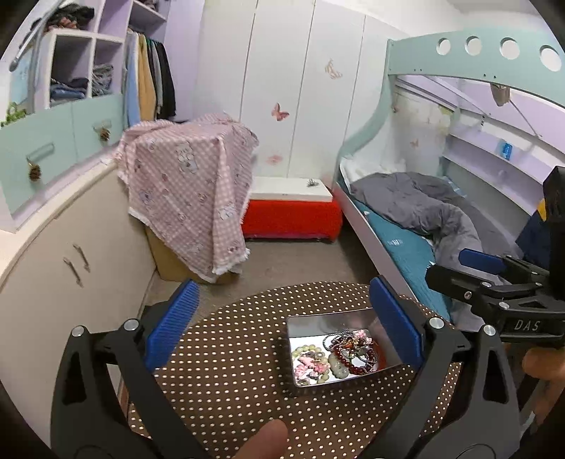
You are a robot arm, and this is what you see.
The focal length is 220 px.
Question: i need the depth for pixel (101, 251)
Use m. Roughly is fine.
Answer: 0.60 metres

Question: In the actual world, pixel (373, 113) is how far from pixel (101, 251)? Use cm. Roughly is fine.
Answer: 186 centimetres

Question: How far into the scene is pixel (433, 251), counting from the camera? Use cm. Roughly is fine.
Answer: 96 centimetres

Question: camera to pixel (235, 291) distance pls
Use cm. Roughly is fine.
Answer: 116 centimetres

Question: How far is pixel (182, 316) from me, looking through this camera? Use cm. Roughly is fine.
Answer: 9 centimetres

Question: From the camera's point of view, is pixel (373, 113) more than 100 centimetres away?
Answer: Yes

